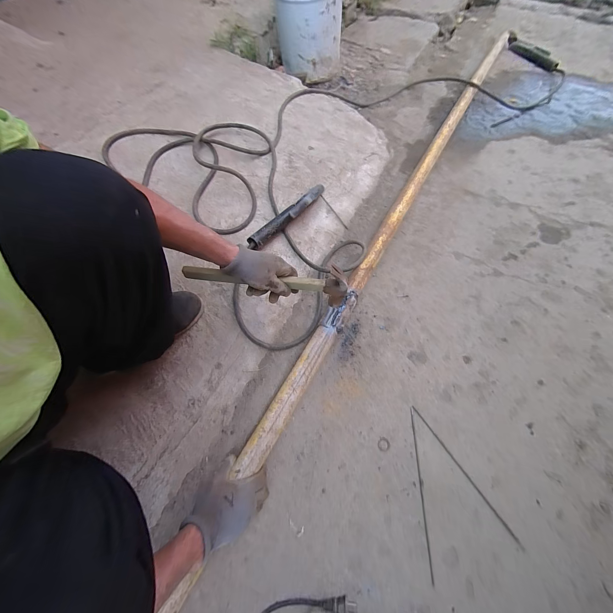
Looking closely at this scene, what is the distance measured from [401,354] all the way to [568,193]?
0.88m

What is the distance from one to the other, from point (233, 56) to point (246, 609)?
167.1 cm

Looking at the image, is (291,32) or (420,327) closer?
(420,327)

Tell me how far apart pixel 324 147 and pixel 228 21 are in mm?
821

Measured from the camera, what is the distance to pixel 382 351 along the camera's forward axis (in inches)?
25.98

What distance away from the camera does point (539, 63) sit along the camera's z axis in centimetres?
130.8

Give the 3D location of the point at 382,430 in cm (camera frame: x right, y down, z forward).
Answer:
(16.9, 27.5, 57.9)

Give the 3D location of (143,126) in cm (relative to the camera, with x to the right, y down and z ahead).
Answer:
(-51.3, -56.7, 82.3)

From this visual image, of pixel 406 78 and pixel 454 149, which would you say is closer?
pixel 454 149

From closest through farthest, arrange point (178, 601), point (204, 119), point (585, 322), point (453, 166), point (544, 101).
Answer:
point (178, 601)
point (585, 322)
point (204, 119)
point (453, 166)
point (544, 101)

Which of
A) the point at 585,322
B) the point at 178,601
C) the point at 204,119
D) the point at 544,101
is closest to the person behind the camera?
the point at 178,601

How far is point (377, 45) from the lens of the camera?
1442 millimetres

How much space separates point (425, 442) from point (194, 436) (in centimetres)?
50.0

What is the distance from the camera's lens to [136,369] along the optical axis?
1.921 feet

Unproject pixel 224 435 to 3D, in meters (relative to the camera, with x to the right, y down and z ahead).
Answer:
(-0.183, 0.288, 0.585)

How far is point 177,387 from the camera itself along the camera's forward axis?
587 mm

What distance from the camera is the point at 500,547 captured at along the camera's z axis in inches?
18.93

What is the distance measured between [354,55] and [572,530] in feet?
6.47

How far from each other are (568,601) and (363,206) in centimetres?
97.7

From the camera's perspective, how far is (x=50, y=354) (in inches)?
10.34

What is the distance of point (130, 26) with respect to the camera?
1138 mm

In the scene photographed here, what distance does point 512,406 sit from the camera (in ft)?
1.95

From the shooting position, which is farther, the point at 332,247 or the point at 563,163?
the point at 563,163
